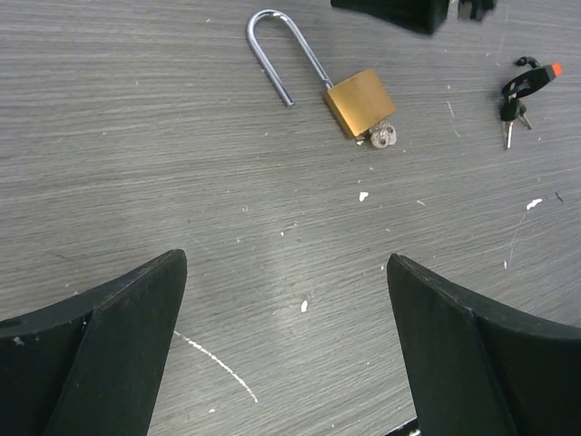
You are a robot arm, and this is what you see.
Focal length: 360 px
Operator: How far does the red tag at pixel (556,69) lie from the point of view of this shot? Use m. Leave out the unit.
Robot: 0.380
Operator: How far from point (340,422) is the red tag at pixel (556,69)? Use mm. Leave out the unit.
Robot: 417
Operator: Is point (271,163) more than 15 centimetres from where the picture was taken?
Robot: Yes
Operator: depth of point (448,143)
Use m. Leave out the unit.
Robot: 0.358
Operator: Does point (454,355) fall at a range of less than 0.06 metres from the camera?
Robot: No
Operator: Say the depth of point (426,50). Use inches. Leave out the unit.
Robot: 14.4
